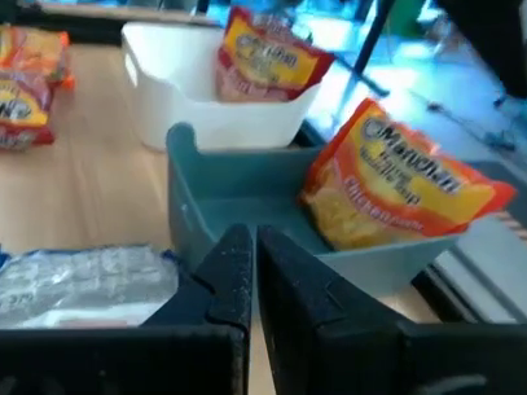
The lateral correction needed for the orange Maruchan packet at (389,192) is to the right.
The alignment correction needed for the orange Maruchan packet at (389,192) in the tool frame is 4.7 inches to the right and 2.8 inches down.
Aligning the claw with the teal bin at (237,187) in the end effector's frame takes 0.2 inches to the right and 3.4 inches down.
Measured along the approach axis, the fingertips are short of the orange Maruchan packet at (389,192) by 7.8 inches.
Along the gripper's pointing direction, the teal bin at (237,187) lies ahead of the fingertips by 9.6 inches.
